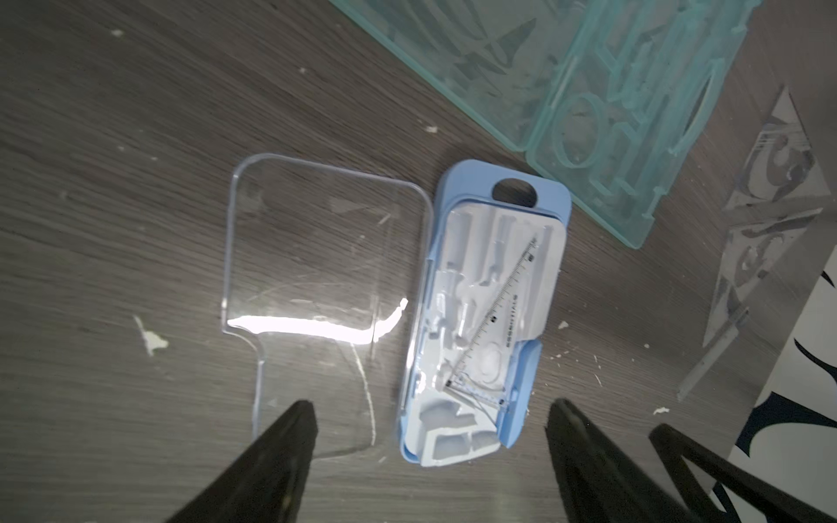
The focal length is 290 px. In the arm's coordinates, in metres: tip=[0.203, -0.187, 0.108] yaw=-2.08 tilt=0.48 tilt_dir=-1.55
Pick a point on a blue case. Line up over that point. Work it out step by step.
Blue case: at (534, 362)
Going straight down, the gripper lands at: (358, 307)
Offset right in the image: about 0.125 m
Offset up in the image: about -0.055 m
Image right, in the arm's axes = (cos(yaw), sin(yaw)) = (cos(-2.08), sin(-2.08)) = (-0.487, -0.873)
Image up, in the arm's axes = (-sin(yaw), cos(yaw)) = (0.873, -0.487)
Move = offset right * image right + offset up * image up = 0.125 * (-0.487, -0.873) + (-0.055) * (0.873, -0.487) = (-0.109, -0.082) m
Goal = tip + move = (0.203, -0.187) + (-0.109, -0.082) = (0.094, -0.269) m
Length of the move = sqrt((-0.109)^2 + (-0.082)^2) = 0.136 m
Lined up before the move (within 0.02 m)? 0.136 >= 0.02, so no
